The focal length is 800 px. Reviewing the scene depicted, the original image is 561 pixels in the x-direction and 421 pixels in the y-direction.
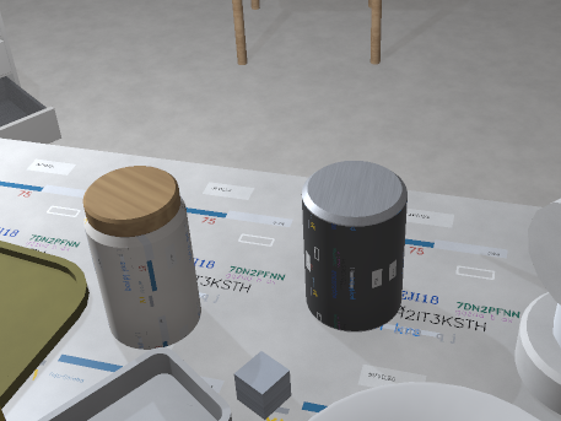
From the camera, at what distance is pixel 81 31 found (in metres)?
2.50

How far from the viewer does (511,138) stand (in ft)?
6.29

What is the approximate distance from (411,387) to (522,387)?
0.267ft

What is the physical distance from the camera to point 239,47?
7.344 ft

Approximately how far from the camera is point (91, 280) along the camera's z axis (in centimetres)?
65.9

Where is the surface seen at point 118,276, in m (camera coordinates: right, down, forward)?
(-0.110, 0.045, 0.546)

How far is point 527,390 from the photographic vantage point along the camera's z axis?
1.801 ft

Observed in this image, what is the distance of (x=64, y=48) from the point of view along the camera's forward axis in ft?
7.91

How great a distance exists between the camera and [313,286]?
58.8cm

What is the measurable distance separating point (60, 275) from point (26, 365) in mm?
101

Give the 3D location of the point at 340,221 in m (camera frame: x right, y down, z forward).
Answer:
(0.040, 0.007, 0.533)

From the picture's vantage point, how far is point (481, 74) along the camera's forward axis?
216.8 cm

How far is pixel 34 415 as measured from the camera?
55.5 centimetres

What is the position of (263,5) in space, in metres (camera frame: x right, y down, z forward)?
(-0.056, -0.671, 2.593)
